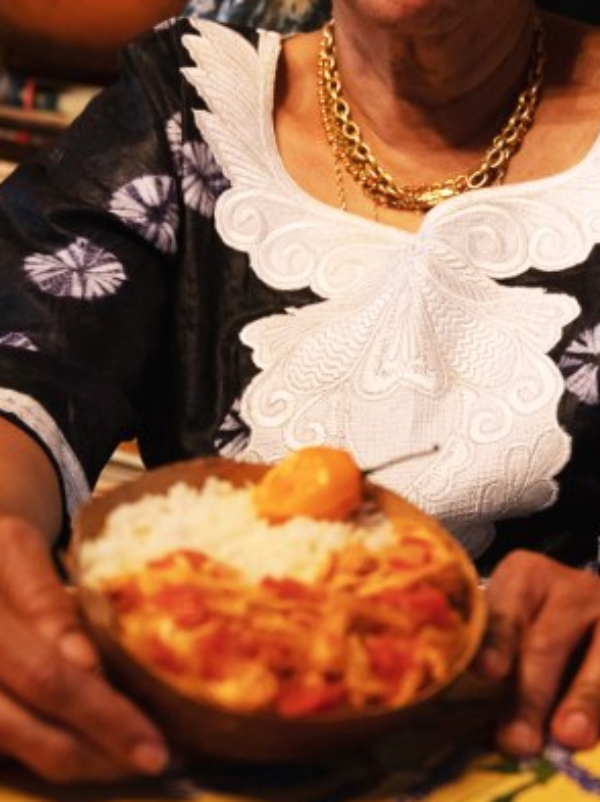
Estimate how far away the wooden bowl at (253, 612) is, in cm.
85.1
